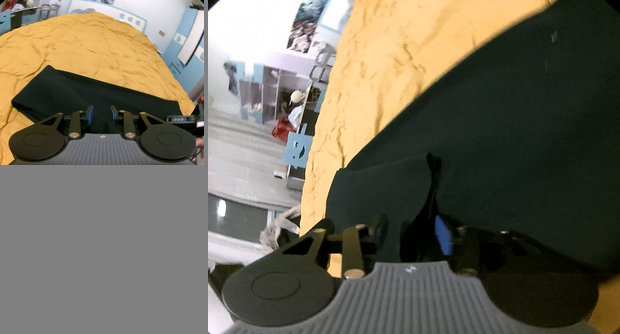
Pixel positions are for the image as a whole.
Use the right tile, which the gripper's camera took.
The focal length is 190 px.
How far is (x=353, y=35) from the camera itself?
904mm

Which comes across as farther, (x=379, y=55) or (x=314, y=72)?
(x=314, y=72)

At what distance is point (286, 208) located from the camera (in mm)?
2161

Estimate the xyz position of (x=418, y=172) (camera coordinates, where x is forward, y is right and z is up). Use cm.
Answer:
(16.9, 0.6, 0.1)

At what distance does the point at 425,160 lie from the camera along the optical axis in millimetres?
165

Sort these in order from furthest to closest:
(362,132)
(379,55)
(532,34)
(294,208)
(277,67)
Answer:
(294,208) → (277,67) → (379,55) → (362,132) → (532,34)

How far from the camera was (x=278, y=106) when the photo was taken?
7.203 ft

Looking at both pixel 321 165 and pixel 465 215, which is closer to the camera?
pixel 465 215

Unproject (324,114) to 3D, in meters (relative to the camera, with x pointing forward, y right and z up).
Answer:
(0.838, -0.421, 0.281)

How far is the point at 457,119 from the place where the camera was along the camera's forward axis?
0.548 ft

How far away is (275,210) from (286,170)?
22.76 inches

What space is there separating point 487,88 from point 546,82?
0.177ft

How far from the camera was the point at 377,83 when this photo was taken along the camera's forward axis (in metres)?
0.395

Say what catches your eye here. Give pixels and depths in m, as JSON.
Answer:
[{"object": "pants", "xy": [517, 128], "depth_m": 0.115}, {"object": "cloth", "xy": [432, 179], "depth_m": 0.154}, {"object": "blue chair", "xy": [298, 151], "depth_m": 1.774}]

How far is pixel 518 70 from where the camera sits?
11.7 centimetres

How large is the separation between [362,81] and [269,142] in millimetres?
2569

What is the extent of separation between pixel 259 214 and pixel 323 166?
88.28 inches

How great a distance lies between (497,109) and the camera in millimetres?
130
